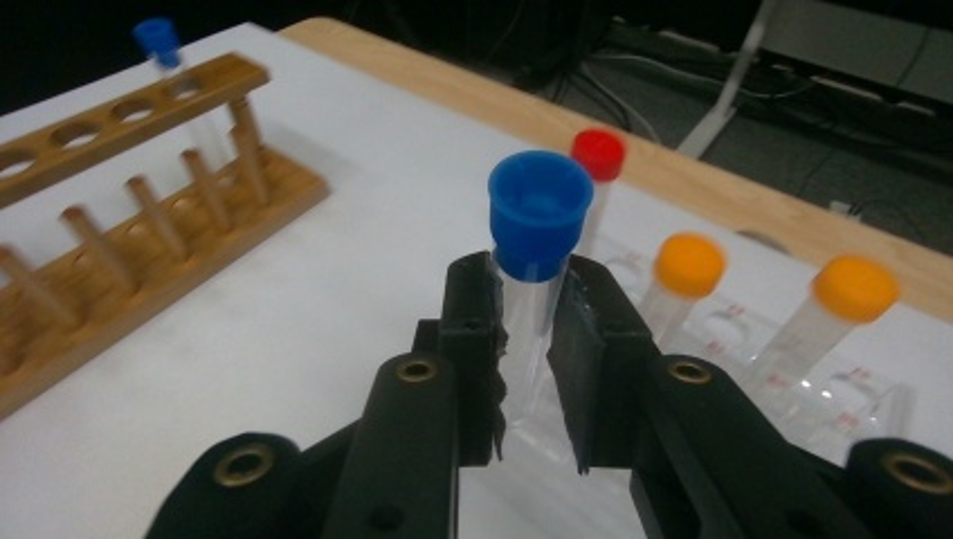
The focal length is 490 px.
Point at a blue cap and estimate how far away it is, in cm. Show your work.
Position in the image: (540, 185)
Edges: (540, 151), (540, 281)
Size in pixels = 281 - 151 = 130 px
Real size ≈ 1.9 cm
Depth = focal length · real size / size in pixels = 490 · 1.9 / 130 = 7.2 cm
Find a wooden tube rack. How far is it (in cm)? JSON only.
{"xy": [75, 302], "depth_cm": 26.1}
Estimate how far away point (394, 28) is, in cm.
148.5
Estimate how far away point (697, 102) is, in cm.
166.6
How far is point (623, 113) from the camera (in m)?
1.600
